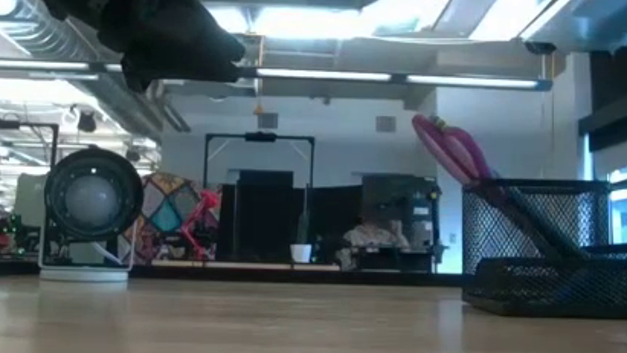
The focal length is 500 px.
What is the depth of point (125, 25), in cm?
36.3
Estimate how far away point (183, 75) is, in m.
0.391
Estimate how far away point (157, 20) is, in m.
0.334
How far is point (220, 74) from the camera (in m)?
0.389
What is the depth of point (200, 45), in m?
0.348
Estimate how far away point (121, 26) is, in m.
0.385
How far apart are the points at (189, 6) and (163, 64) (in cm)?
5.7
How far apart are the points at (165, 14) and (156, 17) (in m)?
0.012
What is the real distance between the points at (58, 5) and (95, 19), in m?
0.033
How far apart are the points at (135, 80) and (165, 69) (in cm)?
4.6
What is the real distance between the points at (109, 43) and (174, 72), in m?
0.052
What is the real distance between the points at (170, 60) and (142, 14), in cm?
6.5
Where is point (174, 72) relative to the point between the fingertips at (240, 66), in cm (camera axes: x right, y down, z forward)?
-5.2, 0.2, 1.0
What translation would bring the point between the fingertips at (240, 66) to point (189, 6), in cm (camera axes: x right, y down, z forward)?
-3.1, -3.3, -3.1
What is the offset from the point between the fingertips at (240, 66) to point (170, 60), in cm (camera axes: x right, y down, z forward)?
-5.6, -0.8, 1.0
